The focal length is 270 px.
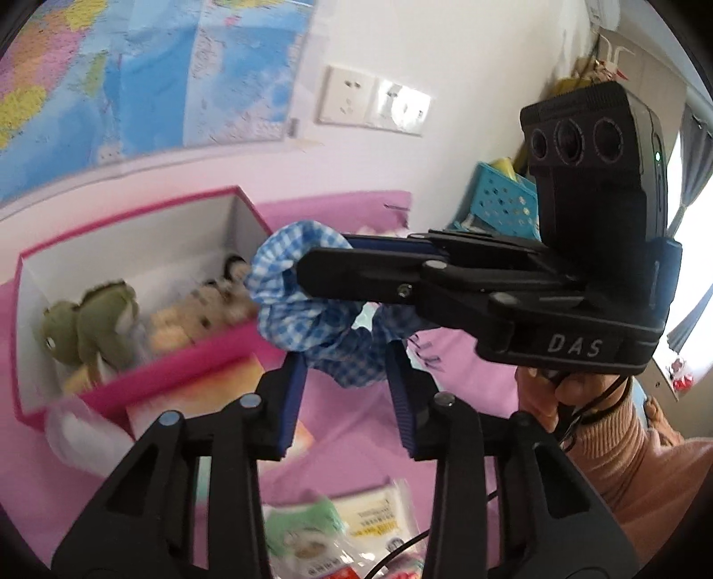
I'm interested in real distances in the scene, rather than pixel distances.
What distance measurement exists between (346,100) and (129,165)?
0.960ft

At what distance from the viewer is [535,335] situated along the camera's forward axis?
60 mm

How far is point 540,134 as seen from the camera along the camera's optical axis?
10.2cm

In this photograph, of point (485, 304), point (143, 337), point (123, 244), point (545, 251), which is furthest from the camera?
point (123, 244)

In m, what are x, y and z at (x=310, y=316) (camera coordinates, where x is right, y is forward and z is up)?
(-0.013, 0.105, -0.014)

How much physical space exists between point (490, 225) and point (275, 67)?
0.742 metres

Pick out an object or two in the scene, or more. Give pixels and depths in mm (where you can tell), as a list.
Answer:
- blue crate (499,201): 691 mm
- open pink box (134,383): 132 mm
- tissue pack (214,392): 175 mm
- green plush toy (89,321)
- scrunchie (308,307): 104 mm
- tan plush toy (201,312): 186 mm

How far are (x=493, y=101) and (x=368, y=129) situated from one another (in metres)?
0.438

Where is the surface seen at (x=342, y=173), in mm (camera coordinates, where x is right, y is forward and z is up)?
(-6, 428, 175)

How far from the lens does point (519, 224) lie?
667 mm

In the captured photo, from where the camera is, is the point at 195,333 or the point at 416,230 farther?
the point at 416,230

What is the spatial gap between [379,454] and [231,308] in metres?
0.188

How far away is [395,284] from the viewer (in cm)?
8.9

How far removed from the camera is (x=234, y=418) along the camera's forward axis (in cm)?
6.7

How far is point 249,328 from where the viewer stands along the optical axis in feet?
0.604

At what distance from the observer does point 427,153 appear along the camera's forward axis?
20.60 inches

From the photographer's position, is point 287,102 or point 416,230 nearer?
point 287,102

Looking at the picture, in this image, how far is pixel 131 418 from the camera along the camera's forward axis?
0.135 meters
